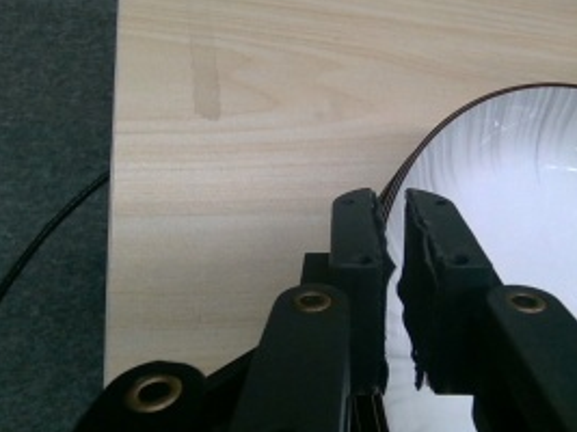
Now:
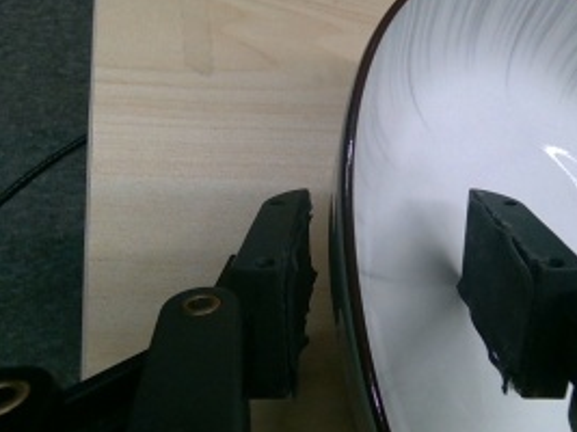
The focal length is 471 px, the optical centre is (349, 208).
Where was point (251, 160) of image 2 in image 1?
[254, 197]
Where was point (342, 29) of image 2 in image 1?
[343, 64]
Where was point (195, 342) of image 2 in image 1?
on the gripper
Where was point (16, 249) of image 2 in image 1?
[73, 263]
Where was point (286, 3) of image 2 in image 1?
[289, 44]
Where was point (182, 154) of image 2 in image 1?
[192, 195]
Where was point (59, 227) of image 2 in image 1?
hidden
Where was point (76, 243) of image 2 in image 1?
hidden
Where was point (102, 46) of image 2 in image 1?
[122, 100]
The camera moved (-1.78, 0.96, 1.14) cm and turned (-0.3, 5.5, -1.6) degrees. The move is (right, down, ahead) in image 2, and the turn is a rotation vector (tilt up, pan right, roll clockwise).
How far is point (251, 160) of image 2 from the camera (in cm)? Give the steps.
Same point in image 1: (254, 197)
Lens distortion: small
Corrected for the turn = (254, 197) rotated by (0.3, -5.5, 1.6) degrees = (206, 191)
Disparity in x = 206 − 251 = -45 px
Pixels from centre = 206 − 349 = -143 px
Depth = (focal length × move right − pixels from centre × move ahead) / disparity = (471 × (-1.78) − (-143) × 1.14) / (-45) = (-838.38 − (-163.02)) / (-45) = -675.36 / (-45) = 15.0 cm
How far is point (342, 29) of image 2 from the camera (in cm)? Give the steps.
Same point in image 1: (343, 64)
Lens distortion: small
Corrected for the turn = (343, 64) rotated by (0.3, -5.5, 1.6) degrees = (302, 60)
Disparity in x = 302 − 342 = -40 px
Pixels from centre = 302 − 349 = -47 px
Depth = (focal length × move right − pixels from centre × move ahead) / disparity = (471 × (-1.78) − (-47) × 1.14) / (-40) = (-838.38 − (-53.58)) / (-40) = -784.8 / (-40) = 19.6 cm
